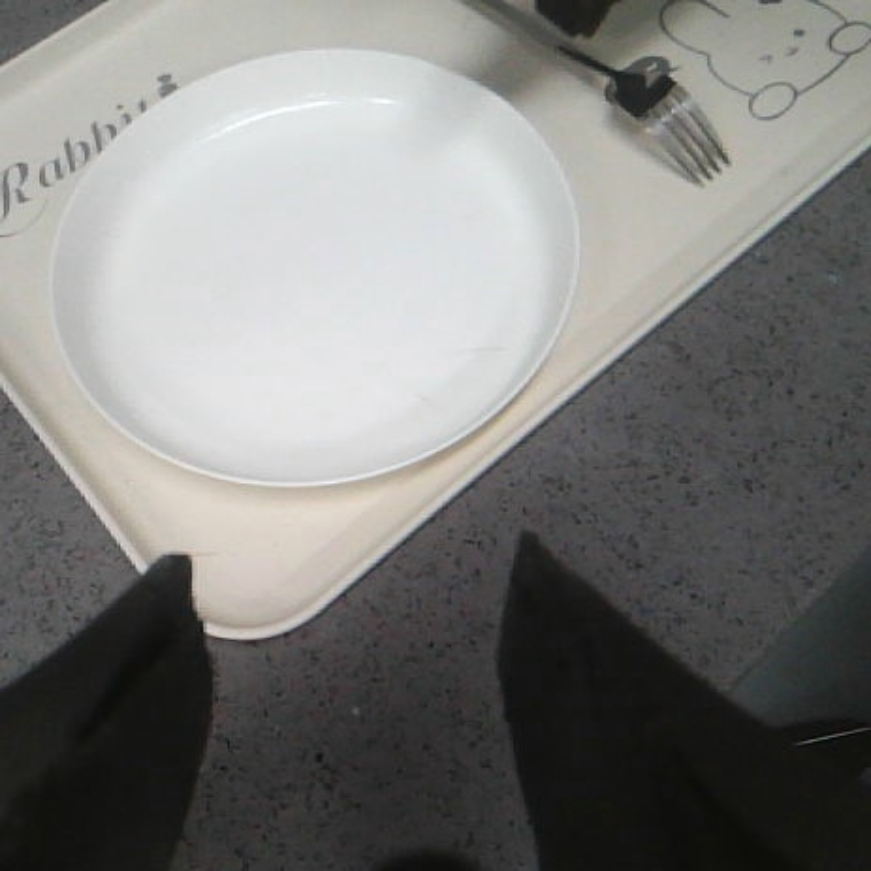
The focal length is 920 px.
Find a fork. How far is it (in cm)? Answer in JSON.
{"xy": [644, 89], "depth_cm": 35.0}
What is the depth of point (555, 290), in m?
0.316
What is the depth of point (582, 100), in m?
0.367
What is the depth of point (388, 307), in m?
0.329
